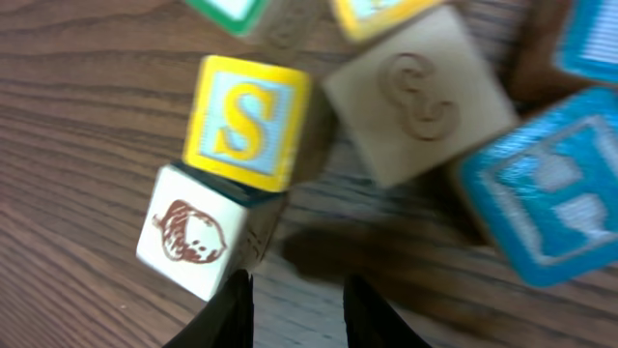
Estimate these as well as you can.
Q1. Suppose a sheet of paper hides the photo's right half. Would most of the blue-faced cube at 537,180 be hidden?
A1. Yes.

Q2. If motion from the blue-faced cube at 537,180's position to the white picture cube at 419,101's position continued one more equal step, would it end up to the right or left of the white picture cube at 419,101?
A2. Left.

Q3. With the gripper at the image centre, which of its sides is more likely to bump the white picture cube at 419,101, left or right?
A3. Right.

